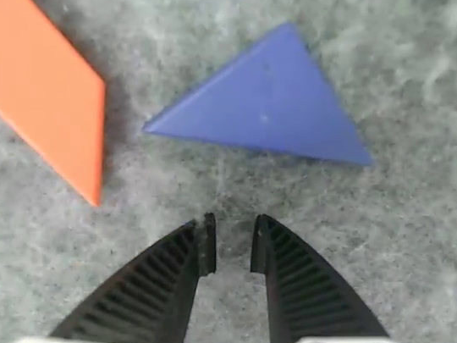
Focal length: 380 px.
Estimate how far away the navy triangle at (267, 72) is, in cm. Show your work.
Physical span ≈ 3.1 cm
Endpoints: (256, 149), (274, 29)
Span in the image = √((274 − 256)² + (149 − 29)²) = 121 px
Depth = focal length × physical span / span in the image = 380 × 3.1 / 121 = 9.7 cm
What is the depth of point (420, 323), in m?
0.140
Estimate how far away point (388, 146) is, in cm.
12.0
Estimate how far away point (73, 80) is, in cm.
10.0
